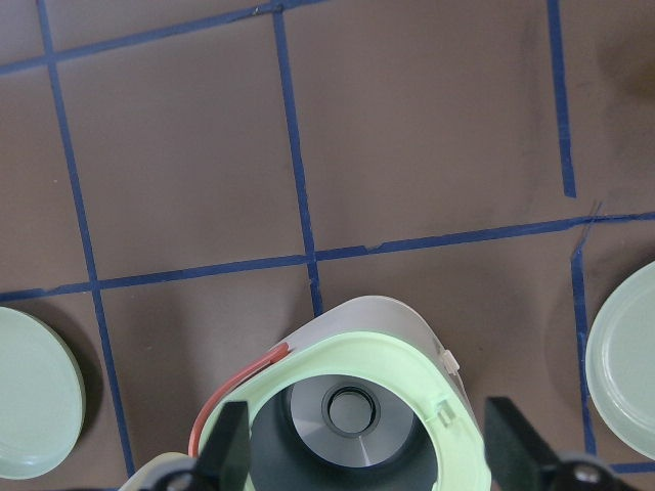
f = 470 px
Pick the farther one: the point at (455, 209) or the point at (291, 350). The point at (455, 209).
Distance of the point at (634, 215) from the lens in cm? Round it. 41 cm.
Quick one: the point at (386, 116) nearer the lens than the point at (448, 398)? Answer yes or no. No.
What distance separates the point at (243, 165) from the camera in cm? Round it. 47 cm.
